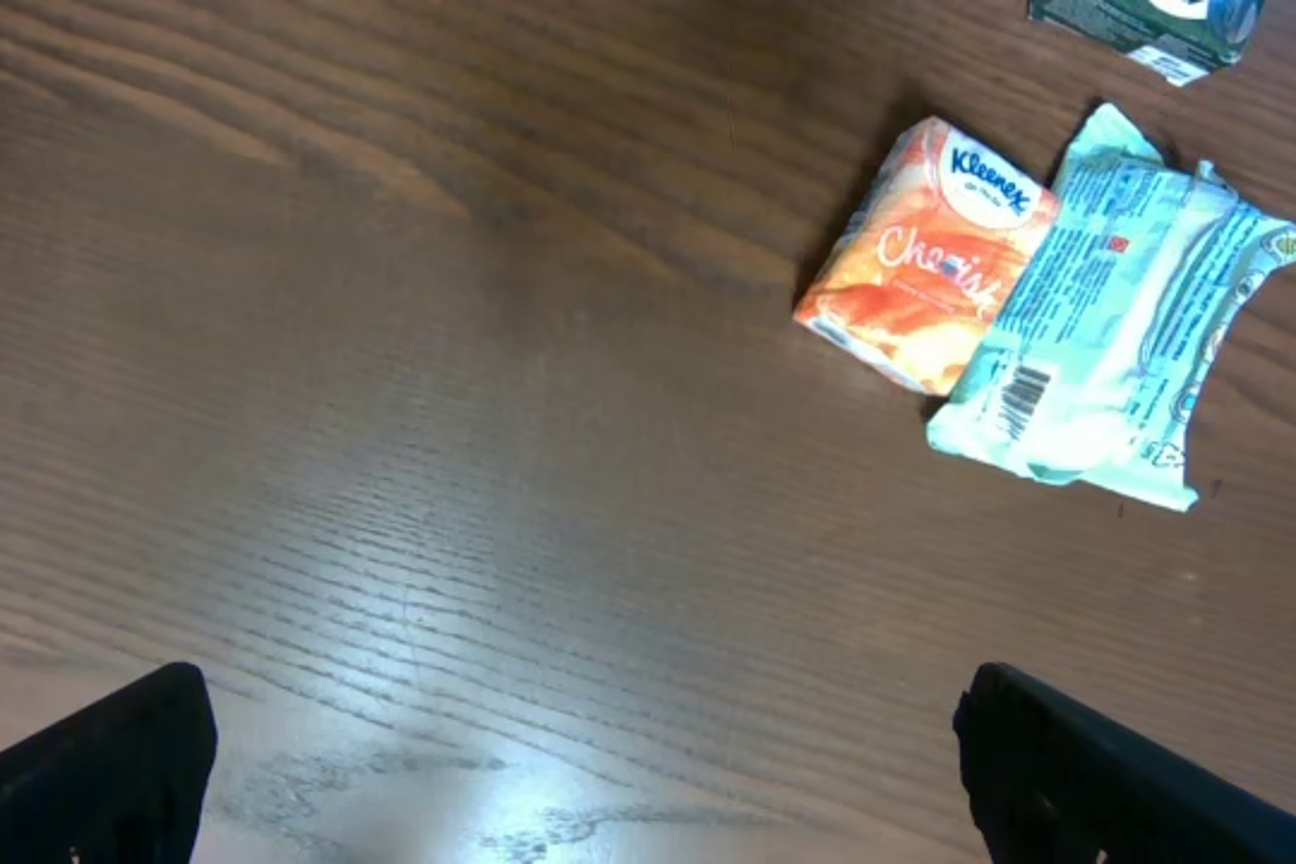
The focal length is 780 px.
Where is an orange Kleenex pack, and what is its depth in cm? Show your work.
Location: (939, 243)
Edges: (867, 360), (993, 153)
Span in pixels = √((993 - 867)² + (360 - 153)²) = 242 px
Real span ≈ 7.4 cm
Depth = focal length × real span / span in pixels = 780 × 7.4 / 242 = 23.9 cm
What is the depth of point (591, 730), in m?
0.280
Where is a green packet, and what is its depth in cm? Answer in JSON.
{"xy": [1066, 411], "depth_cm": 24.8}
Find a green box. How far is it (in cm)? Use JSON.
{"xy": [1184, 37], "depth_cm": 24.7}
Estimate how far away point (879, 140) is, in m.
0.268
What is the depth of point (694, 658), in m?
0.281
